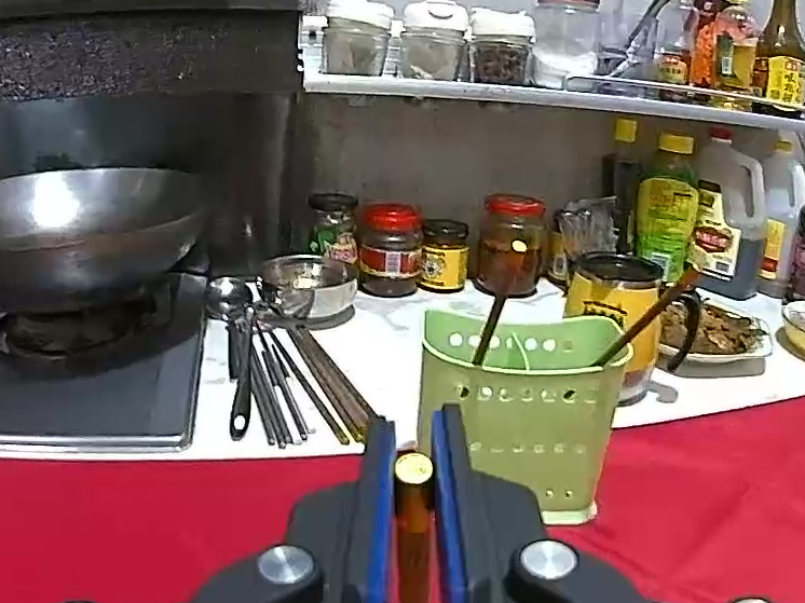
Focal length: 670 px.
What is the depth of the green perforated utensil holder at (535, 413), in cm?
45.7
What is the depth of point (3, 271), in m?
0.503
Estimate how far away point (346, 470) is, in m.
0.505
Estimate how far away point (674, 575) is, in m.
0.398
